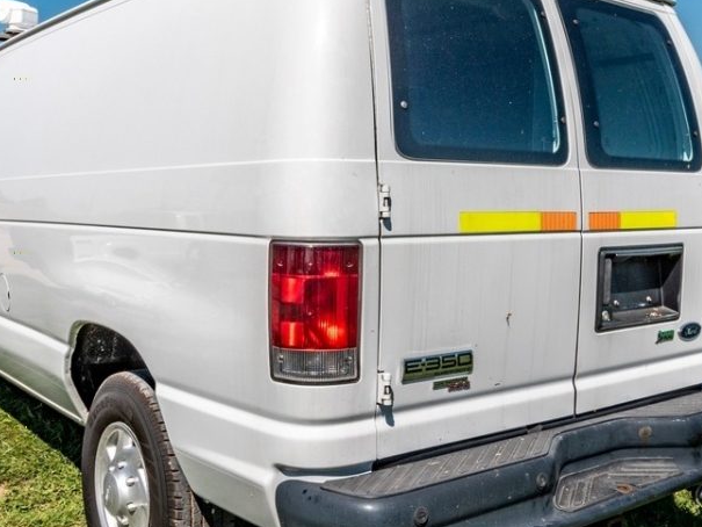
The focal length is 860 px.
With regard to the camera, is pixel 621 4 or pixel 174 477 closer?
pixel 174 477

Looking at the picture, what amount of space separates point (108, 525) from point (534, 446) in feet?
5.45

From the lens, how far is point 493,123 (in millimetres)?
2855

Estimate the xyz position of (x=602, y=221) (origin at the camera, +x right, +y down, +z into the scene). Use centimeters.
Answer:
(91, -15, 313)

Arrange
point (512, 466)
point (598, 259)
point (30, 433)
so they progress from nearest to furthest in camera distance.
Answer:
point (512, 466) < point (598, 259) < point (30, 433)

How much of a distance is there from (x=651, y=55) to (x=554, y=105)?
828mm

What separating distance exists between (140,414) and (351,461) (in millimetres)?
878

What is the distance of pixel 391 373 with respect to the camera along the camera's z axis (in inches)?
101

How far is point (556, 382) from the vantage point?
3024 mm

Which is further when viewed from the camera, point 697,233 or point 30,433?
point 30,433

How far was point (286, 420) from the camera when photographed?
2.48m

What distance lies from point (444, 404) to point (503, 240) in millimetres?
562

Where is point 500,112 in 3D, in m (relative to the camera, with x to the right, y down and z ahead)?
(0.50, -0.51, 2.89)

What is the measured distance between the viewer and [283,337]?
96.7 inches

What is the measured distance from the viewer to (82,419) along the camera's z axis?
11.9ft

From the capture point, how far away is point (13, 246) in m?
3.96

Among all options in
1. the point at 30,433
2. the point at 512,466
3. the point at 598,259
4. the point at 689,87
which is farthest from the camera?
the point at 30,433

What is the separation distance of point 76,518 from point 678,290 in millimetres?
2799

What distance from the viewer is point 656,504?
4087mm

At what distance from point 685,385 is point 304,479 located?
71.1 inches

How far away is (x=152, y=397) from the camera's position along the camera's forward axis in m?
2.99

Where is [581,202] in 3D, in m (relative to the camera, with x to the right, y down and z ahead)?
(0.82, -0.22, 3.06)

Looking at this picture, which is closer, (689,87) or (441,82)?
(441,82)
